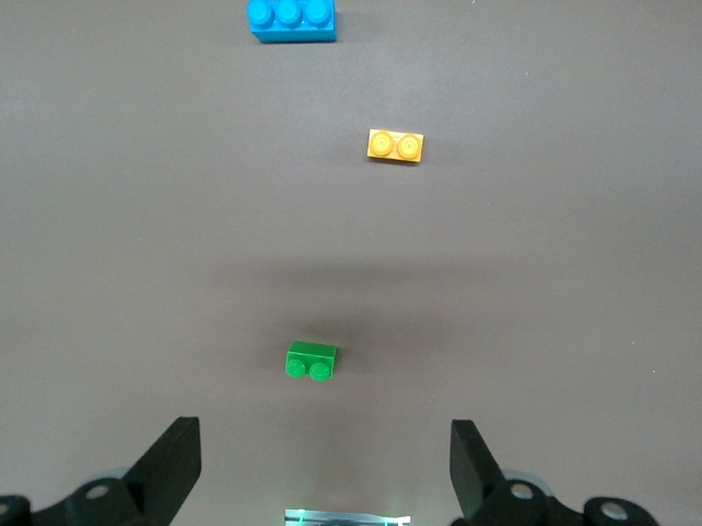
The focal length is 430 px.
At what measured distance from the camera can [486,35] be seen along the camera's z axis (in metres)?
0.495

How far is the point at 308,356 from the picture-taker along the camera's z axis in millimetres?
557

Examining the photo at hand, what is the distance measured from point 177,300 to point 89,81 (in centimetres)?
30.1

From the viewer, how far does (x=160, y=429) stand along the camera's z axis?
646mm

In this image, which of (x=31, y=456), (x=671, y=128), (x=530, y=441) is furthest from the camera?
(x=31, y=456)

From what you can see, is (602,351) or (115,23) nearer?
(115,23)

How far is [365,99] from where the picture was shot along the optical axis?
51.9 cm

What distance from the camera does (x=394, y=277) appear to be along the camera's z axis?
1.872 feet

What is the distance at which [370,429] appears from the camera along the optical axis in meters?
0.627

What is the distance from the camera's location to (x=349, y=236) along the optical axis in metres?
0.561

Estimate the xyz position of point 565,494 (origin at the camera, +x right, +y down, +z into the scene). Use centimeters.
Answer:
(31.9, 34.3, 63.6)

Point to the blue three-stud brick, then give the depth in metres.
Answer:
(291, 19), 0.456 metres

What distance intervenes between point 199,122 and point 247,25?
0.130 m

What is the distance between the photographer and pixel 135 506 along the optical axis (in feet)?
0.321

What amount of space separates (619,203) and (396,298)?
306 millimetres

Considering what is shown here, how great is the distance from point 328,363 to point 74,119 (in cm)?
45.4

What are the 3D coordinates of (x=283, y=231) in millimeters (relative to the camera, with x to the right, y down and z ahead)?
(-94, -48, 564)

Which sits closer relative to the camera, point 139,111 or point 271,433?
point 139,111

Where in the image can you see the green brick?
(310, 362)
